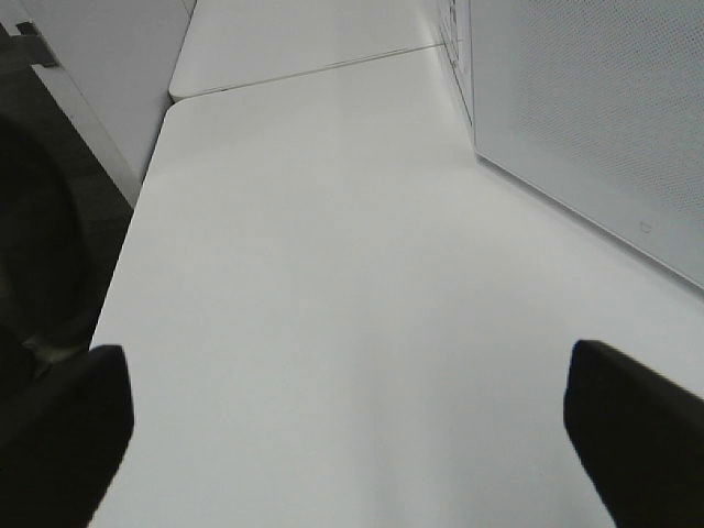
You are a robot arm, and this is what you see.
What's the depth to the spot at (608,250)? It's about 440 mm away.
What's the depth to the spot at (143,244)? It's about 573 mm away.
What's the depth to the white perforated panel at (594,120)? It's about 383 mm away.
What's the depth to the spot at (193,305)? It's about 499 mm away.
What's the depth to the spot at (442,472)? It's about 354 mm away.
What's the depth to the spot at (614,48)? It's about 338 mm away.
